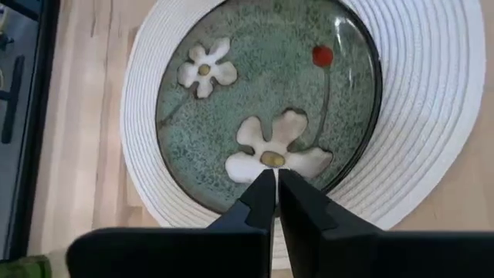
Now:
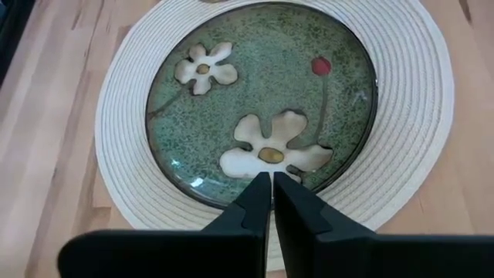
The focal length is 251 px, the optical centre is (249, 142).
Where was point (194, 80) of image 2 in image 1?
[197, 83]
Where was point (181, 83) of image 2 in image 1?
[185, 87]
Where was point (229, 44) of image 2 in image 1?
[227, 39]
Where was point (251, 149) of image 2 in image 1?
[253, 153]
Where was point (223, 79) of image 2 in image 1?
[224, 80]
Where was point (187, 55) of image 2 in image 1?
[188, 57]
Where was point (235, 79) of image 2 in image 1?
[234, 78]
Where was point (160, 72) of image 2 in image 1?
[164, 80]
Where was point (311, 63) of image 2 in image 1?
[311, 54]
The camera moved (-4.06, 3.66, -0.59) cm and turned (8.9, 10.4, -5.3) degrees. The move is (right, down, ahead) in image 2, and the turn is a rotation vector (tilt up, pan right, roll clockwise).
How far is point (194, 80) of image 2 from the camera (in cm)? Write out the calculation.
Same point in image 1: (197, 83)
Lens distortion: small
Without the rotation = (197, 83) rotated by (-8.9, -10.4, 5.3) degrees = (153, 114)
Shift in x = 153 - 194 = -41 px
Pixels from centre = 153 - 249 = -96 px
Depth = (focal length * move right - pixels from centre * move ahead) / shift = (251 * (-4.06) - (-96) * (-0.59)) / (-41) = (-1019.06 - 56.64) / (-41) = -1075.7 / (-41) = 26.2 cm
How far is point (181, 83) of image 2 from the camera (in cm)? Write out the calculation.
Same point in image 1: (185, 87)
Lens distortion: small
Without the rotation = (185, 87) rotated by (-8.9, -10.4, 5.3) degrees = (140, 117)
Shift in x = 140 - 181 = -41 px
Pixels from centre = 140 - 249 = -109 px
Depth = (focal length * move right - pixels from centre * move ahead) / shift = (251 * (-4.06) - (-109) * (-0.59)) / (-41) = (-1019.06 - 64.31) / (-41) = -1083.37 / (-41) = 26.4 cm
